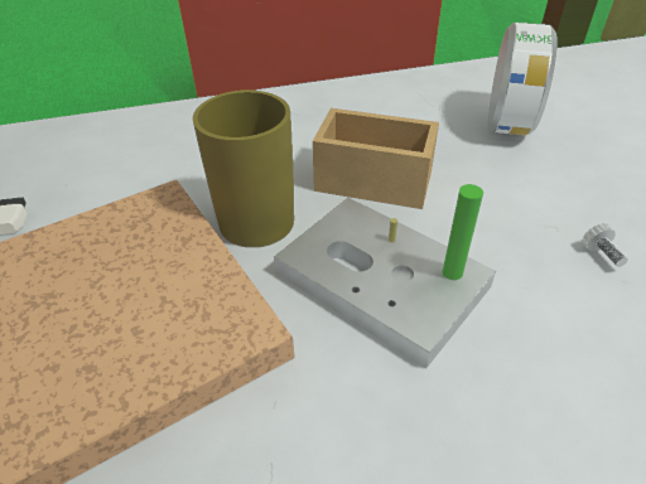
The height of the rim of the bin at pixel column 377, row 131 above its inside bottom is 3.9 cm.
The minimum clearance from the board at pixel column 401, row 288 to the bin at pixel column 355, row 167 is 1.8 cm.
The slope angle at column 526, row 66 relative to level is 50°.
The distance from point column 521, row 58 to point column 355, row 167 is 14.9 cm.
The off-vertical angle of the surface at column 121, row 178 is 90°.
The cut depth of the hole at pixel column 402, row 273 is 0.3 cm.
